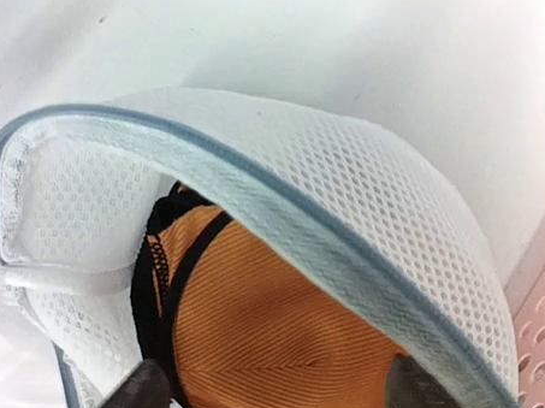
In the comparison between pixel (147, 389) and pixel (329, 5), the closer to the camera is pixel (147, 389).
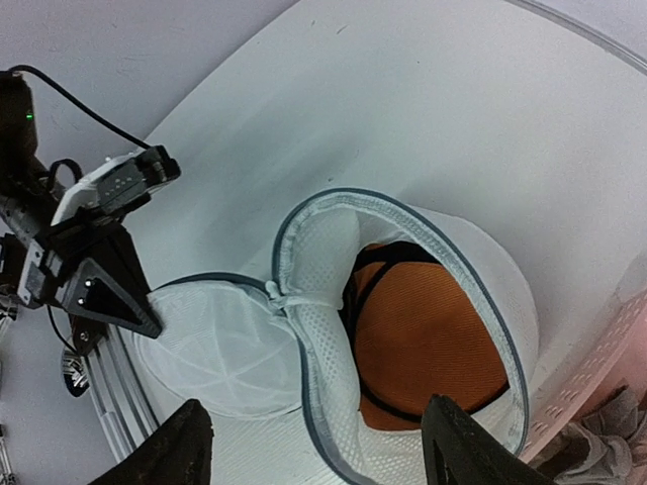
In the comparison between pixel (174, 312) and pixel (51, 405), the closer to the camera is pixel (174, 312).
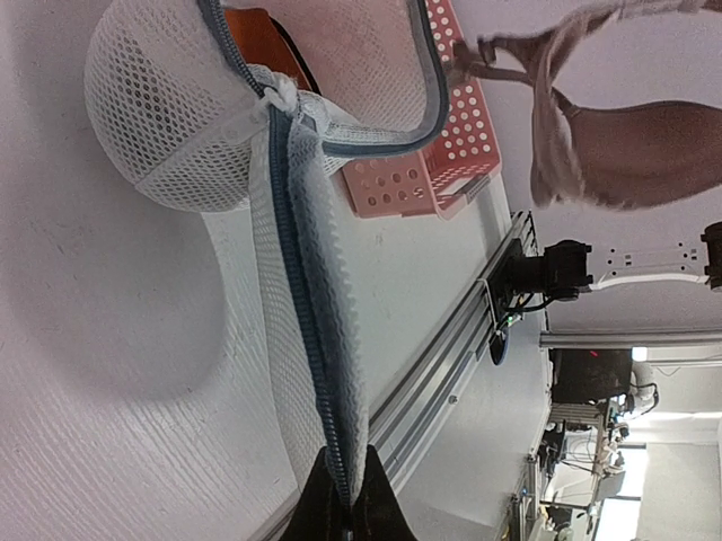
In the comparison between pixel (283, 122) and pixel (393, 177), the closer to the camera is pixel (283, 122).
